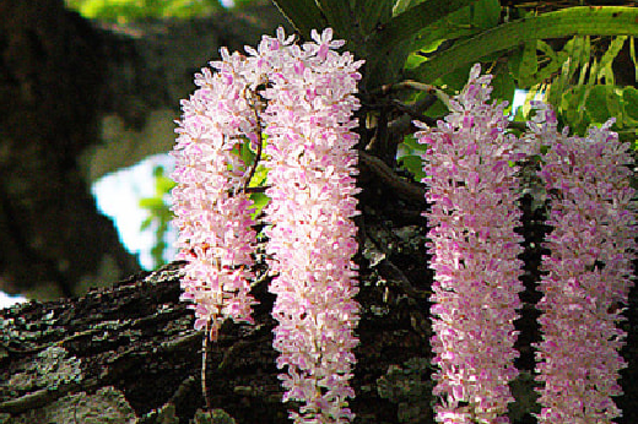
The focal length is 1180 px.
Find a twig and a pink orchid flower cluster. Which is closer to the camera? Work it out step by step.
Twig: pixel (392, 177), depth ≈ 76.3 cm
Pink orchid flower cluster: pixel (297, 213), depth ≈ 65.7 cm
Compare the depths: 65.7 < 76.3
Closer: pink orchid flower cluster
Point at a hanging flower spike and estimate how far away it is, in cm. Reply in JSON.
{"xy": [475, 256], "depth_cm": 66.2}
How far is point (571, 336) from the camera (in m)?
0.682
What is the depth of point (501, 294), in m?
0.656
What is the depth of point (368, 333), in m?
0.729
